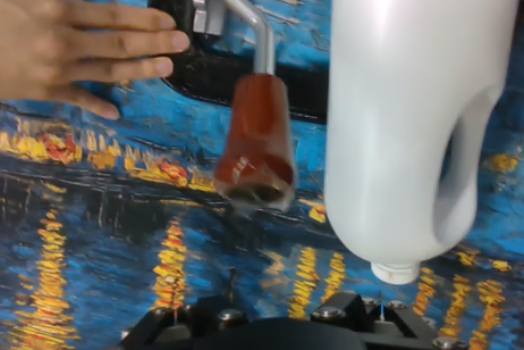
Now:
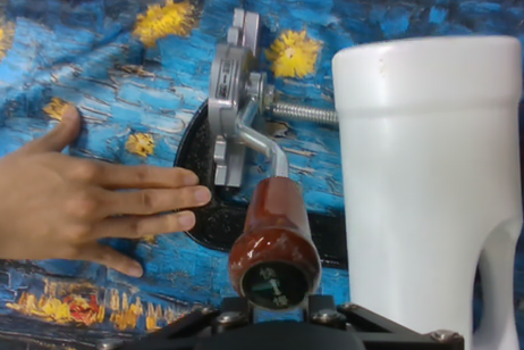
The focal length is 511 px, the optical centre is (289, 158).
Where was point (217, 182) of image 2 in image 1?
[196, 29]
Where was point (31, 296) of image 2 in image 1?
[4, 133]
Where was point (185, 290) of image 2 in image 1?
[163, 135]
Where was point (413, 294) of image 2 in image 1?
[390, 156]
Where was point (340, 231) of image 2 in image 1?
[321, 86]
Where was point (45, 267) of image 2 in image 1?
[16, 106]
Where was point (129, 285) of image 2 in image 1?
[106, 128]
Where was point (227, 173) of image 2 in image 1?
[207, 19]
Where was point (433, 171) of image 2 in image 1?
[428, 35]
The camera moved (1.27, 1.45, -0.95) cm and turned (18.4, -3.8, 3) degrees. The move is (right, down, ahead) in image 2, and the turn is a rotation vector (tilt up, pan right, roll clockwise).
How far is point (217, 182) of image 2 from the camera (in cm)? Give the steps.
Same point in image 1: (196, 29)
Lens distortion: small
Corrected for the turn = (196, 29) rotated by (-18.4, 3.8, -3) degrees = (231, 200)
Parallax in y = 200 - 182 = 18 px
Pixels from centre = 200 - 158 = 42 px
Depth = (focal length * move down - pixels from centre * move ahead) / parallax = (511 * 1.45 - 42 * (-0.95)) / 18 = (740.95 - (-39.9)) / 18 = 780.85 / 18 = 43.4 cm
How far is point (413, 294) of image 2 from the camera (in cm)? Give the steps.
Same point in image 1: (390, 156)
Lens distortion: small
Corrected for the turn = (390, 156) rotated by (-18.4, 3.8, -3) degrees = (436, 320)
Parallax in y = 320 - 294 = 26 px
Pixels from centre = 320 - 158 = 162 px
Depth = (focal length * move down - pixels from centre * move ahead) / parallax = (511 * 1.45 - 162 * (-0.95)) / 26 = (740.95 - (-153.9)) / 26 = 894.85 / 26 = 34.4 cm
